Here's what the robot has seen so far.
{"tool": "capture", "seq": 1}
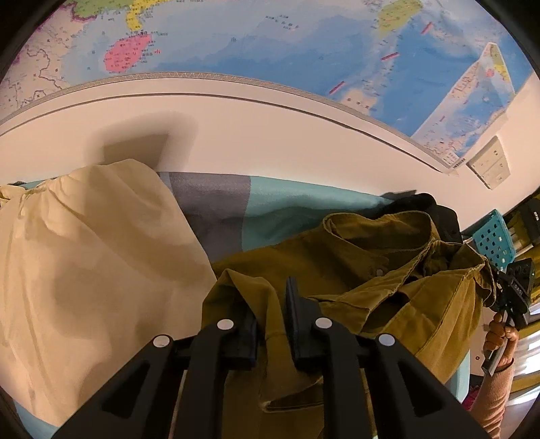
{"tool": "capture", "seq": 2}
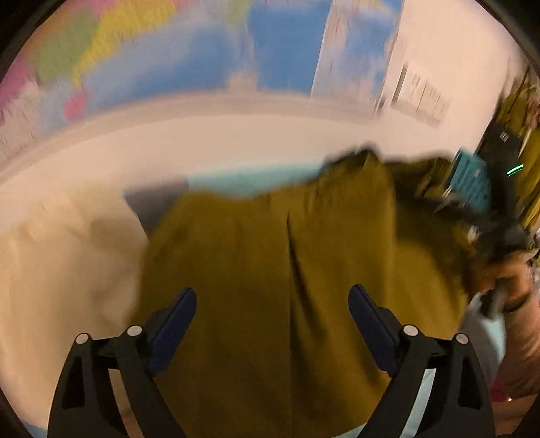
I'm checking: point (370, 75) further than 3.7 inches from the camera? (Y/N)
Y
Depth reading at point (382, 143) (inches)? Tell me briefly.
Point (382, 143) has a depth from the camera of 12.4 inches.
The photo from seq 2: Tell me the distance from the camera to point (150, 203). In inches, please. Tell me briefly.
Measured from the camera, point (150, 203) is 8.6 inches away.
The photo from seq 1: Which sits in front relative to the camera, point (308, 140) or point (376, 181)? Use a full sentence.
When point (308, 140) and point (376, 181) are compared by distance to the camera, the closer is point (308, 140).
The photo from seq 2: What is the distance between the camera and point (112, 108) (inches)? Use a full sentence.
As far as I can tell, point (112, 108) is 5.0 inches from the camera.
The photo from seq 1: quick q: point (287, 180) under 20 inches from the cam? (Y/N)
Y
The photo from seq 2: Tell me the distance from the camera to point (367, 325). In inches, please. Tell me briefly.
From the lens, point (367, 325) is about 3.2 inches away.
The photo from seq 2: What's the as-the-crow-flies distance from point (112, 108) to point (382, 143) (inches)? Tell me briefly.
Going straight from point (112, 108) to point (382, 143) covers 16.0 inches.
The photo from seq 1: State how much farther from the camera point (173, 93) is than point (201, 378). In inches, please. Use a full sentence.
Taking point (201, 378) as the reference, point (173, 93) is farther away by 3.0 inches.
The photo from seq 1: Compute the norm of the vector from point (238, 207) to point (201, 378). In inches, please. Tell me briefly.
From point (238, 207) to point (201, 378) it is 7.0 inches.
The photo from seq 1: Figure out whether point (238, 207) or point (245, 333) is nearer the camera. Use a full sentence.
Between point (245, 333) and point (238, 207), the one closer to the camera is point (245, 333).
